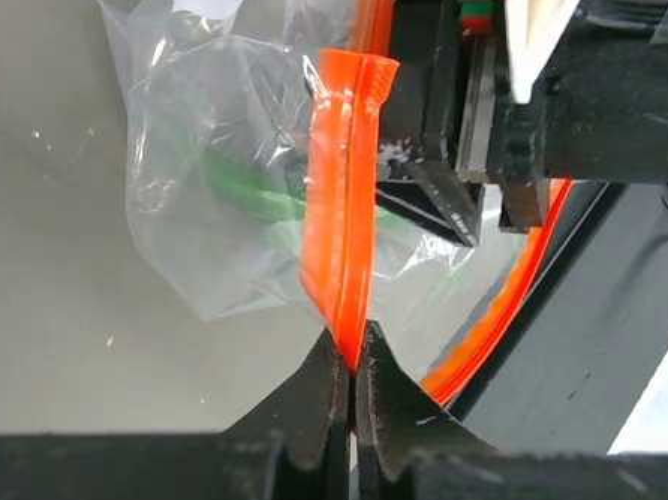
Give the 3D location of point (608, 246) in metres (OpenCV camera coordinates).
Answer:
(0.189, -0.003, 0.396)

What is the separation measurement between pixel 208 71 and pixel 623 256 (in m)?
0.304

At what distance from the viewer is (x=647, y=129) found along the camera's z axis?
0.449 ft

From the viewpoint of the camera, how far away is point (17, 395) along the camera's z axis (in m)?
0.243

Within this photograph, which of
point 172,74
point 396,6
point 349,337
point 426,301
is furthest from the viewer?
point 426,301

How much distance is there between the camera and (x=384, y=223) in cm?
31.9

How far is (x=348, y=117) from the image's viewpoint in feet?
0.392

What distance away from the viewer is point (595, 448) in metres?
0.389

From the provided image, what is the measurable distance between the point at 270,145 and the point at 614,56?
0.568 feet

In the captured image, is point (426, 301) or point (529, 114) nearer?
point (529, 114)

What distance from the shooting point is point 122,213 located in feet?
0.851

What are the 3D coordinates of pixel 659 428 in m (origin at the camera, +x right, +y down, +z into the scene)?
(0.243, 0.134, 0.424)

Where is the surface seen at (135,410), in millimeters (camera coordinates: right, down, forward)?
(-89, 73, 264)

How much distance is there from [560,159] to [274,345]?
0.182 meters

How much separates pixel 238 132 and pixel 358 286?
0.580 feet

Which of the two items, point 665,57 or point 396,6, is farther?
point 396,6

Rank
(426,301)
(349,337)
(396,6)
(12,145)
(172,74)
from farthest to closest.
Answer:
(426,301) > (172,74) > (12,145) > (396,6) > (349,337)

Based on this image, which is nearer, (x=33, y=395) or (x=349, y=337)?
(x=349, y=337)

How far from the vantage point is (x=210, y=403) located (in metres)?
0.279

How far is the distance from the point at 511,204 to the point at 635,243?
29.1 centimetres

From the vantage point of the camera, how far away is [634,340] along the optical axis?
15.99 inches

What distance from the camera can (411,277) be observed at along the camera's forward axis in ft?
1.080
